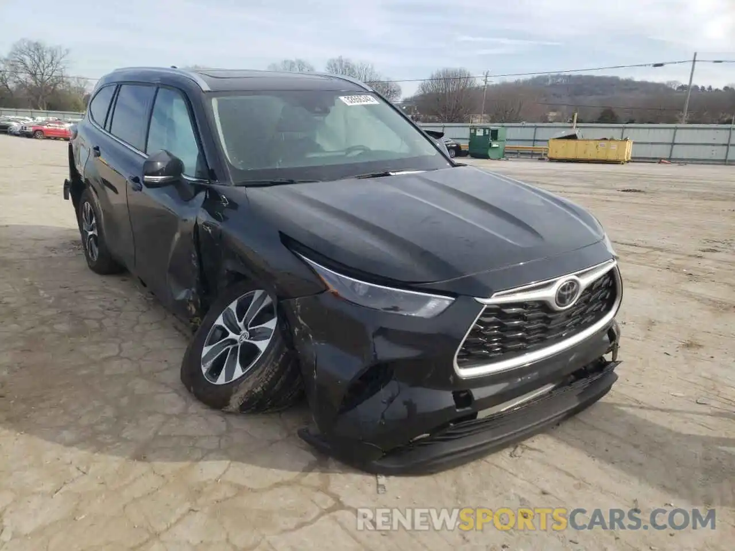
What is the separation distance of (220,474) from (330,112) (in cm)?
230

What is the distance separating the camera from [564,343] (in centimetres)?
247

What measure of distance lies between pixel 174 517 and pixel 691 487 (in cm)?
222

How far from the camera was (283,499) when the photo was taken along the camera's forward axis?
233 cm

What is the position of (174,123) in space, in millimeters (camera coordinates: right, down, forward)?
(-1211, -958, 3488)

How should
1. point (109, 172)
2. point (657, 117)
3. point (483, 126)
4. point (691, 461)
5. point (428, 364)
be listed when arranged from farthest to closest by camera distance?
point (657, 117) > point (483, 126) > point (109, 172) > point (691, 461) > point (428, 364)

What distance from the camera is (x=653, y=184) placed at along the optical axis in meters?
16.4

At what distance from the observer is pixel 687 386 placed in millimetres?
3326

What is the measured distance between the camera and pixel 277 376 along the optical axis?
2641mm

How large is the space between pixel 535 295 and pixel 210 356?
1.72m

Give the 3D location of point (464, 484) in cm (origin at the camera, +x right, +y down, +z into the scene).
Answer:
(43, 92, 244)

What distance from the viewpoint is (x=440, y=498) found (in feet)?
7.72

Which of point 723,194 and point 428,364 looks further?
point 723,194

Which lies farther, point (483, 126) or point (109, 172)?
point (483, 126)

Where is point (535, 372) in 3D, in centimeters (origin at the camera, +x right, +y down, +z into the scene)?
(72, 41, 237)

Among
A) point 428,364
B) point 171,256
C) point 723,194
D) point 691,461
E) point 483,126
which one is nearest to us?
point 428,364

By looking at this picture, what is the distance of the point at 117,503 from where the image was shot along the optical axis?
90.6 inches

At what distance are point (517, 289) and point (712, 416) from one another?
167 centimetres

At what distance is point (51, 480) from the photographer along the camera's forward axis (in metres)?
2.43

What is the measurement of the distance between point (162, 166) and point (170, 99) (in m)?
0.78

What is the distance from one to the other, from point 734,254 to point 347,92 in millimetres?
5491

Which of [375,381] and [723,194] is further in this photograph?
[723,194]

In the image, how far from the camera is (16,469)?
250 centimetres
